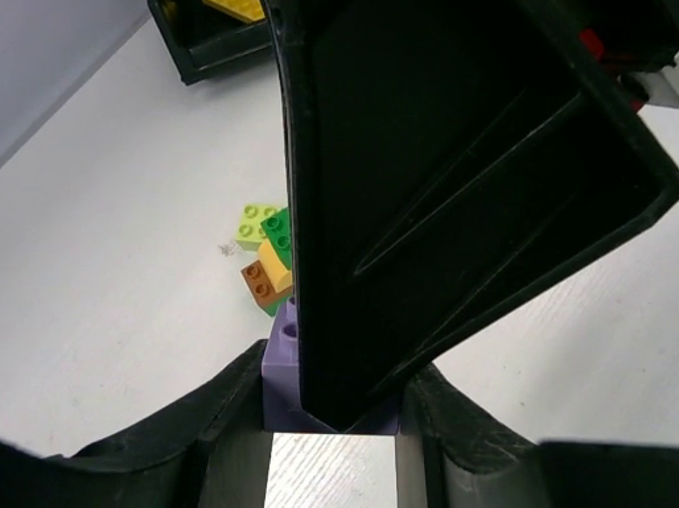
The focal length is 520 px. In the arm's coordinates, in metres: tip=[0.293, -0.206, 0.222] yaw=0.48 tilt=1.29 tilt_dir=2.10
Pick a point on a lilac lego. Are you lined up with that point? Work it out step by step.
Lilac lego: pixel (280, 364)
Spot straight below the gripper: (331, 353)
Gap right in the image ≈ -0.004 m
Gap up in the image ≈ -0.012 m
Image right, in the arm's axes = (cos(yaw), sin(yaw)) = (cos(0.48), sin(0.48)) = (0.887, 0.462)
Image up, in the arm's axes = (-sin(yaw), cos(yaw)) = (-0.462, 0.887)
Move = gap right · image right + gap up · image up = -0.004 · (0.887, 0.462) + (-0.012) · (-0.462, 0.887) = (0.002, -0.012) m
Goal = tip + move = (0.293, -0.206) + (0.002, -0.012) = (0.295, -0.218) m
Distance to move = √(0.002² + (-0.012)²) = 0.012 m
Lined up (within 0.02 m)? 0.012 < 0.02, so yes
